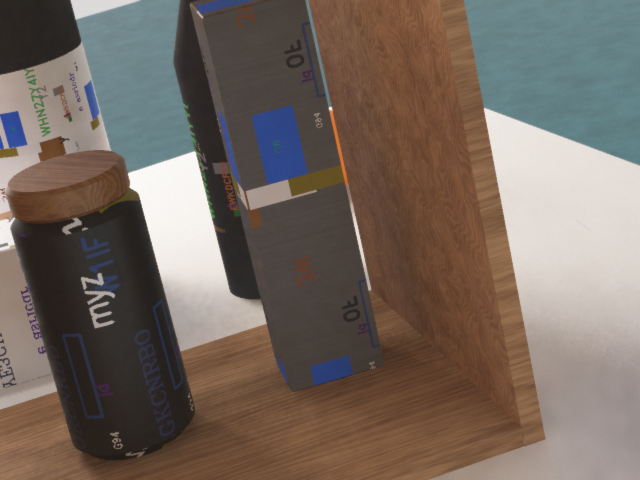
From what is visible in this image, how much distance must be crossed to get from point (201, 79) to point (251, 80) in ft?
0.525

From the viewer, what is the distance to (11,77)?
972mm

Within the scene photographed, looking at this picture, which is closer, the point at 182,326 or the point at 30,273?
the point at 30,273

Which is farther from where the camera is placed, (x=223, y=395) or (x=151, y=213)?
(x=151, y=213)

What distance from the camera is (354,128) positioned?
875 millimetres

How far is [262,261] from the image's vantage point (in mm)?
816

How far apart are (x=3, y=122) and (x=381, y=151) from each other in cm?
25.2

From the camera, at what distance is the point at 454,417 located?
2.560 ft

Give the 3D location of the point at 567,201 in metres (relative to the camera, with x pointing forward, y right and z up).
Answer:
(1.030, 0.145, 0.023)

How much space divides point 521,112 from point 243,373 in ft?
9.061

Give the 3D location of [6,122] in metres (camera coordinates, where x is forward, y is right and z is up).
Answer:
(0.982, -0.176, 0.066)

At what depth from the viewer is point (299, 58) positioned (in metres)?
0.791

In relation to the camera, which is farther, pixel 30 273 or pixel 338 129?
pixel 338 129

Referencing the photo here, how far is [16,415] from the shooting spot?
2.900 feet

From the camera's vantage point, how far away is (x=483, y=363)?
784 mm

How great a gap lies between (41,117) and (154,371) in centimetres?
23.9

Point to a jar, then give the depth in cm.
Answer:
(100, 304), 77.8 cm

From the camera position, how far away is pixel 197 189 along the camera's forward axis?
1.202 meters
